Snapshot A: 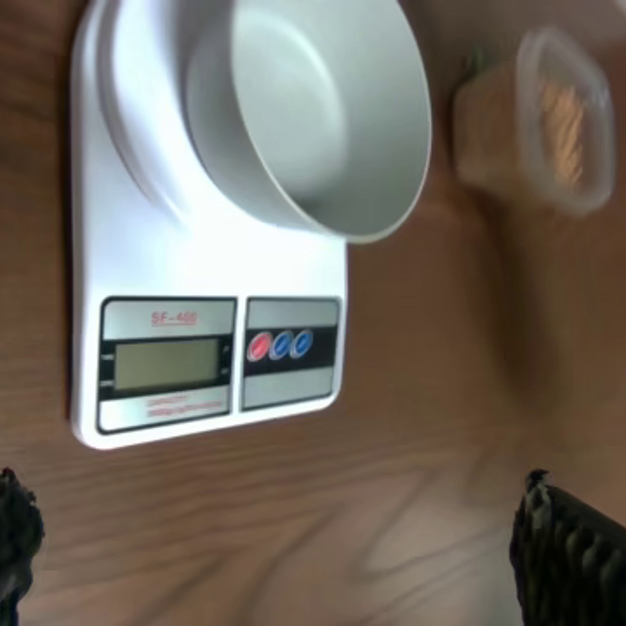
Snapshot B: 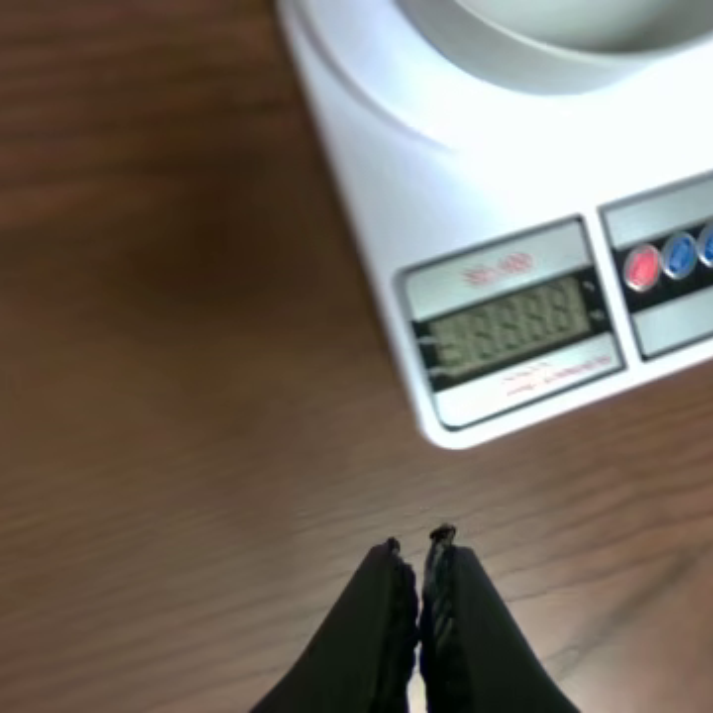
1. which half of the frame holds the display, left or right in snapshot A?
Left.
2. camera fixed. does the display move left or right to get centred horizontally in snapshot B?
Left.
